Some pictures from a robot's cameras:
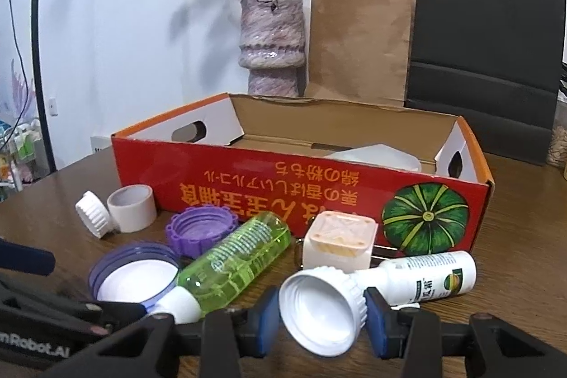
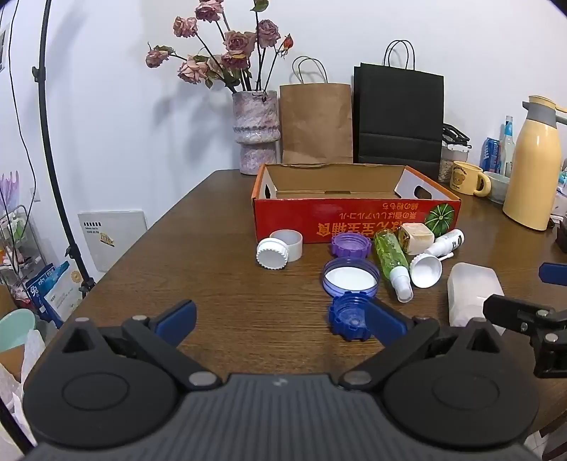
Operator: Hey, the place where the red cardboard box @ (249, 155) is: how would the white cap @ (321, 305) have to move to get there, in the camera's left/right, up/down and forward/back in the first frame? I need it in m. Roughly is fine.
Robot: left 0.05, up 0.08 and forward 0.10
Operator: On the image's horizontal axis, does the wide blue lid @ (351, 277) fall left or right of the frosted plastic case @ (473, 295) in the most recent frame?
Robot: left
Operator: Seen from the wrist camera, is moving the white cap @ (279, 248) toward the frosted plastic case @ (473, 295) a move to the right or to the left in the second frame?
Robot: right
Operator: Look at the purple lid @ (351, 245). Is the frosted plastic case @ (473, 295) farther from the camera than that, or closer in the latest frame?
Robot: closer
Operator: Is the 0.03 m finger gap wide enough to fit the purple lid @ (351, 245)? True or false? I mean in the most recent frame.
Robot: False
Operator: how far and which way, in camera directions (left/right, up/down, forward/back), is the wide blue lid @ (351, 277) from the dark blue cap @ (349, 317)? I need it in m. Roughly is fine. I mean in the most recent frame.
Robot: right 0.02, up 0.03 and forward 0.07
